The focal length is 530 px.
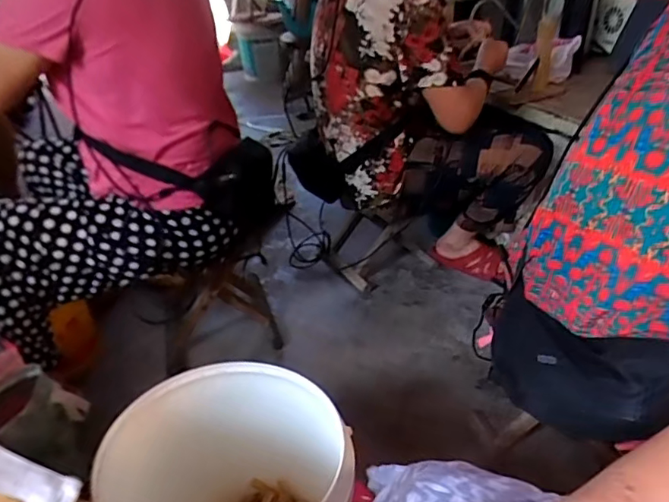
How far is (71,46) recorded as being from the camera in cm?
85.3

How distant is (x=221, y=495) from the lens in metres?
0.810

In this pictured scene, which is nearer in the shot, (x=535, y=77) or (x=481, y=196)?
(x=481, y=196)

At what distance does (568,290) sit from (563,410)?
0.153 meters

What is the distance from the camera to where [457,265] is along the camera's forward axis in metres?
1.436

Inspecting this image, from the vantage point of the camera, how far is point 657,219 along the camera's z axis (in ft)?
1.944

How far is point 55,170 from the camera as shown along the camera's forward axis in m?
1.156

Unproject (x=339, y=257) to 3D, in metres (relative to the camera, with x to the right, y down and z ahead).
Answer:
(0.011, 0.025, 1.505)

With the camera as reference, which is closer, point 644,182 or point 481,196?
point 644,182

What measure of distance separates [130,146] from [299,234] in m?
0.738

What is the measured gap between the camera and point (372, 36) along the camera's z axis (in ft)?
3.753

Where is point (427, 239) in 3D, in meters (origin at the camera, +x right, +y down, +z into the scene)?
(0.249, -0.022, 1.463)

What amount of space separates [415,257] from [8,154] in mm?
1096

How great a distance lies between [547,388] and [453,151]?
0.701m

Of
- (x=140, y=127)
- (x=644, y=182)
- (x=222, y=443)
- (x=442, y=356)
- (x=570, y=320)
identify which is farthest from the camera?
(x=442, y=356)

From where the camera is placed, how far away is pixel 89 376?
1122mm

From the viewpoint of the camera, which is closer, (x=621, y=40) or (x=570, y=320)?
(x=570, y=320)

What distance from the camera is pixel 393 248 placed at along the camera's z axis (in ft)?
4.893

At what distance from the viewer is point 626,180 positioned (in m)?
0.628

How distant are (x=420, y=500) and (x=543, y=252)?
0.419 metres

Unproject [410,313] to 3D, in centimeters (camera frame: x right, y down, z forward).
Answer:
(18.7, 16.1, 131.7)

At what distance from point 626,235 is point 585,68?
1.150 m

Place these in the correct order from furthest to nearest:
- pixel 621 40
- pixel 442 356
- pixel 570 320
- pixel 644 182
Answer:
pixel 621 40 → pixel 442 356 → pixel 570 320 → pixel 644 182
